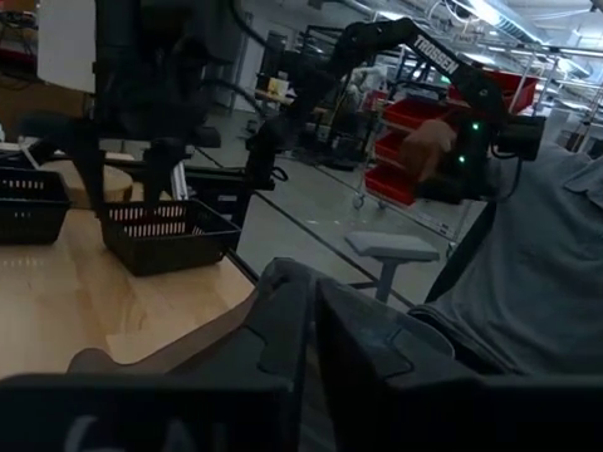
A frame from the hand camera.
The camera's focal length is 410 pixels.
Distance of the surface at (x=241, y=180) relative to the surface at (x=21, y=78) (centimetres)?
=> about 221.9 centimetres
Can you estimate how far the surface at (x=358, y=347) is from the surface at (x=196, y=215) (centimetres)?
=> about 55.9 centimetres
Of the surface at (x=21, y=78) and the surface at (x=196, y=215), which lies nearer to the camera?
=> the surface at (x=196, y=215)
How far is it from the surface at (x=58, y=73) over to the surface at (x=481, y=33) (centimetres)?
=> about 508.4 centimetres
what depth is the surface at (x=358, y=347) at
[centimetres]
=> about 7.1 centimetres
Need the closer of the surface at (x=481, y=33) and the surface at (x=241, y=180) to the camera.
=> the surface at (x=241, y=180)
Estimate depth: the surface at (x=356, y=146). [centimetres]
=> about 440.1 centimetres
